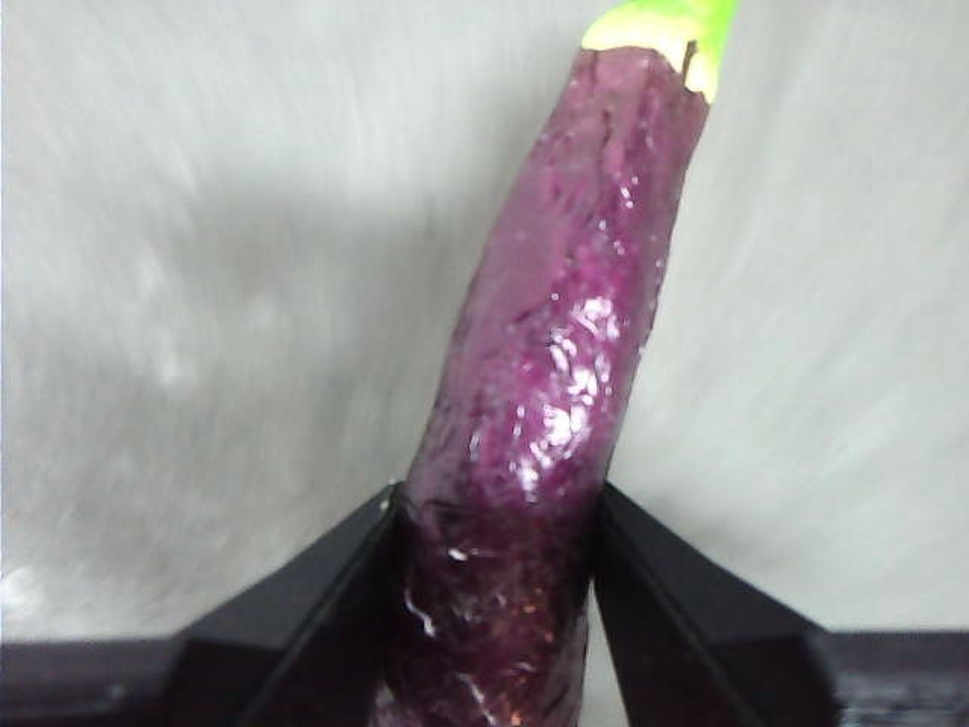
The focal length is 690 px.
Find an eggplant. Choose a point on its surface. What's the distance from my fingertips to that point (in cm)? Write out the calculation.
Where the fingertips would meet: at (495, 503), depth ~ 13.3 cm
Eggplant: at (553, 394), depth ~ 10.0 cm
Forward = object depth - fingertip depth = 10.0 - 13.3 = -3.3 cm
Right of the fingertips ~ 0.8 cm
Down from the fingertips ~ -2.3 cm
Total distance = sqrt(forward**2 + right**2 + down**2) = sqrt((-3.3)**2 + 0.8**2 + (-2.3)**2) = 4.1 cm
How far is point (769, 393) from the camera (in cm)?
16.8
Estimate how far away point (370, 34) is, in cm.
20.4
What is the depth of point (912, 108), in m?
0.164
